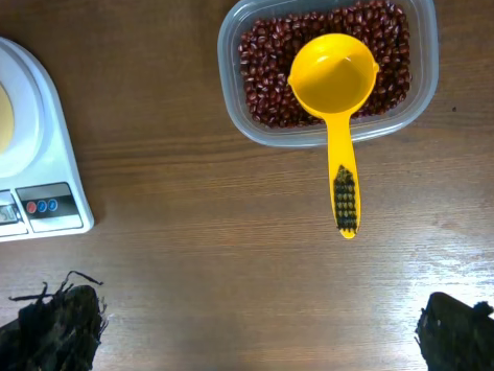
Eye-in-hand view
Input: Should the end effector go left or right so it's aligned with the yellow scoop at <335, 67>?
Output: right
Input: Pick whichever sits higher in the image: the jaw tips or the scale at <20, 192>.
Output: the scale at <20, 192>
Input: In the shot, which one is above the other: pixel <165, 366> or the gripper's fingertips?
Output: the gripper's fingertips
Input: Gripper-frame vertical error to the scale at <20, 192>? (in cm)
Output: 9.5 cm down
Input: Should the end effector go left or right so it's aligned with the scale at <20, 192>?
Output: left
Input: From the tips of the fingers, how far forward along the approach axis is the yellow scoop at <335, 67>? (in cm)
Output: 21.4 cm
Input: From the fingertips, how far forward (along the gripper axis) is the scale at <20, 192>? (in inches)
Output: 10.3 in
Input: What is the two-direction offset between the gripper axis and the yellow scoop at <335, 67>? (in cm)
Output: 5.6 cm to the right and 4.2 cm up
